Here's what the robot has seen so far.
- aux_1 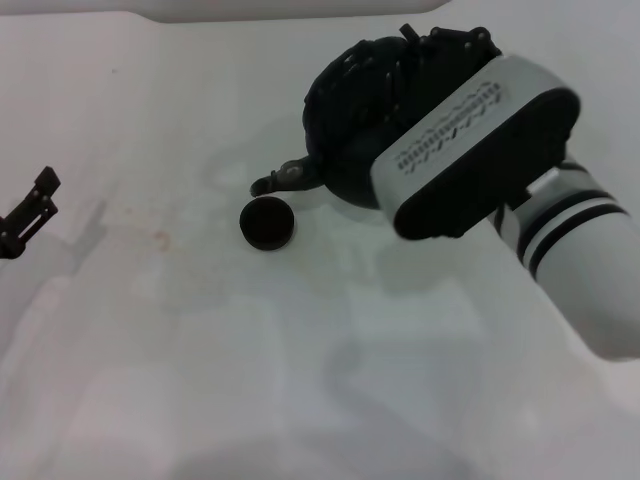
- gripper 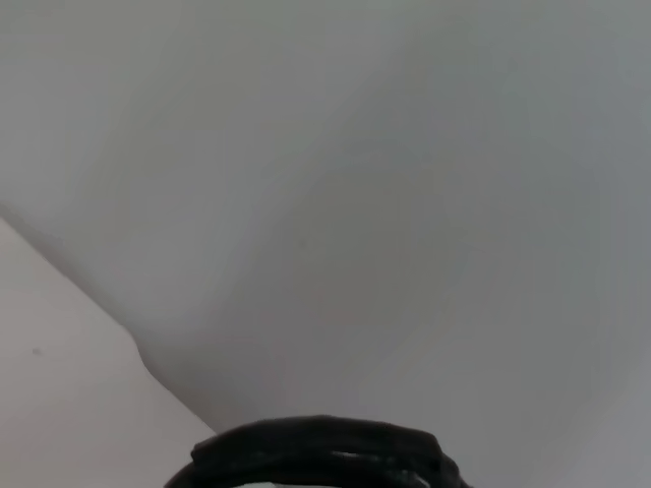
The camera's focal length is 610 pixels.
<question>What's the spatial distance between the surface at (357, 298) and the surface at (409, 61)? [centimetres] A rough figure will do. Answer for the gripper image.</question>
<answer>19 cm</answer>
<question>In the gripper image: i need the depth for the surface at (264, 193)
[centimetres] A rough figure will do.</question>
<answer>51 cm</answer>
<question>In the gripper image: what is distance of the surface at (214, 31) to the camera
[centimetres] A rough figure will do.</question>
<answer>54 cm</answer>
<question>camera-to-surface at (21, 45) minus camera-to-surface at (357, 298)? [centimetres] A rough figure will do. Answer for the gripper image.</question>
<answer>14 cm</answer>
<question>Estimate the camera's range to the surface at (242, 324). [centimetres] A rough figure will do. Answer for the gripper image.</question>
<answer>52 cm</answer>
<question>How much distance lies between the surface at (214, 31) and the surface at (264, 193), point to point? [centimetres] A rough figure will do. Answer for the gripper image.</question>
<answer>15 cm</answer>
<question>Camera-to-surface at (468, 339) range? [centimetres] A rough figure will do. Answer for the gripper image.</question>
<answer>45 cm</answer>
